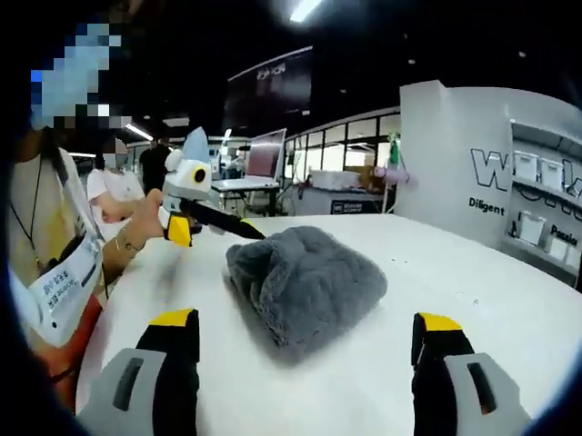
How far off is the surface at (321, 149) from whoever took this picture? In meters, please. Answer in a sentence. It's about 5.26 m away.
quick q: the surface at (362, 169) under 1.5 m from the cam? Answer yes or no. No.
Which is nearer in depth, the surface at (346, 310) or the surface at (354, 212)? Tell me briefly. The surface at (346, 310), by the look of it.
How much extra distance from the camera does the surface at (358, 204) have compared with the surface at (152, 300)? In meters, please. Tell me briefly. Approximately 2.30 m.
